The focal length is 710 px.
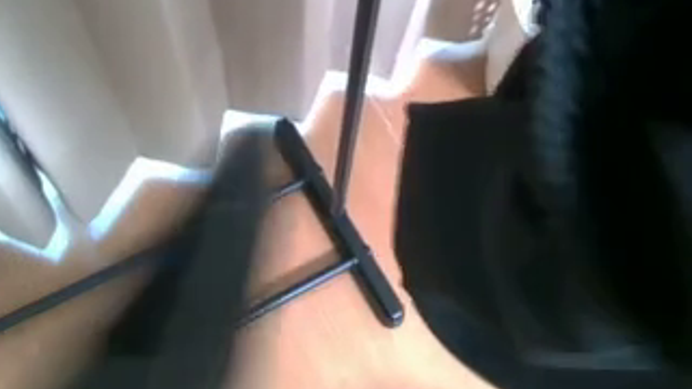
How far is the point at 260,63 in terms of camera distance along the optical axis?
111.1cm

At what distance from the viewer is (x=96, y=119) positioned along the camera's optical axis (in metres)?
1.037

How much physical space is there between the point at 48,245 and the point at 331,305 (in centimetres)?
45.6

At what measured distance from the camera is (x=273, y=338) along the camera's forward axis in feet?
3.637

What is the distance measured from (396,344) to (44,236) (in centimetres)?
56.9

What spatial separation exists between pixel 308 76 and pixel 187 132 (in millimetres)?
212

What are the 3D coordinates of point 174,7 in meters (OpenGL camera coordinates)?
(-0.207, 0.229, -0.877)

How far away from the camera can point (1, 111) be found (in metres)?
0.867

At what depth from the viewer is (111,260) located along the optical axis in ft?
3.824

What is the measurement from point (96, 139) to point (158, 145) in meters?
0.118

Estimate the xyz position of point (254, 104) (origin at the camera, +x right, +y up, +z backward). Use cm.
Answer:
(-15.3, 15.4, -122.1)

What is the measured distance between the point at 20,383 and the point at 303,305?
418mm

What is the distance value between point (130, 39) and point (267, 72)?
10.27 inches

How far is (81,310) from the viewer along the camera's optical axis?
1.126m

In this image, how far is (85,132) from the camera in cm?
102.2

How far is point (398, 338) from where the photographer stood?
112.2 cm

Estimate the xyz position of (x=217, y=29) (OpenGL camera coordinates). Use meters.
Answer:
(-0.184, 0.241, -1.041)

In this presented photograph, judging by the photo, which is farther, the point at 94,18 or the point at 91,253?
the point at 91,253

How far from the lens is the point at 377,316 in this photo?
1.130 metres
